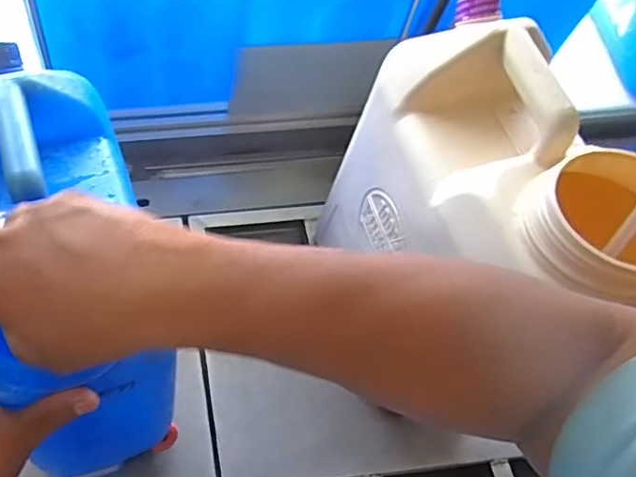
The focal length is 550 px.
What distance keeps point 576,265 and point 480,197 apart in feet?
0.307

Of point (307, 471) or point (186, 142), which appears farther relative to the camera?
point (186, 142)

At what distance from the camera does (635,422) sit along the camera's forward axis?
24.1 cm

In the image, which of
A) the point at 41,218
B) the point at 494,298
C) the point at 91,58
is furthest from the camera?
the point at 91,58

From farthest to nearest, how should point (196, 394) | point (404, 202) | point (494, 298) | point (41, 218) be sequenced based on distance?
point (196, 394), point (404, 202), point (494, 298), point (41, 218)

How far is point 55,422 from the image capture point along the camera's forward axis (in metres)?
0.320

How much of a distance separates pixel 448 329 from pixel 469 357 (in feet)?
0.059

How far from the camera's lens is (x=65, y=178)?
442 millimetres

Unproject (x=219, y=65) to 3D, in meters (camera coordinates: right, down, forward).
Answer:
(-0.170, -0.284, 0.910)

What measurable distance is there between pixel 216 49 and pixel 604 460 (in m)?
0.803

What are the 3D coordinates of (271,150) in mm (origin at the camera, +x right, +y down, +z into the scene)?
(-88, -148, 949)

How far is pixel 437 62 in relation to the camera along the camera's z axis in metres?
0.581

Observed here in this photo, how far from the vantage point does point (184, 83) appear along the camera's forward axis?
90.7cm

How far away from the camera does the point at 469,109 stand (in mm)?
583

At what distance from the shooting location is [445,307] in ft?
0.883

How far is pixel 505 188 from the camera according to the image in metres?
0.508

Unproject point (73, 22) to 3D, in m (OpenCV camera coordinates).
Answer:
(-0.353, -0.311, 0.751)

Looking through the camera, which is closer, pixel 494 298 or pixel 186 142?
pixel 494 298

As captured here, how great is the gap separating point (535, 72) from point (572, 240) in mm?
165

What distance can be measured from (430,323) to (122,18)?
2.332 feet

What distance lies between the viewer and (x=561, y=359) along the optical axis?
10.87 inches

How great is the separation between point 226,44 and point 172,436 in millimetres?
604

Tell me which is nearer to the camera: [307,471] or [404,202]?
[404,202]
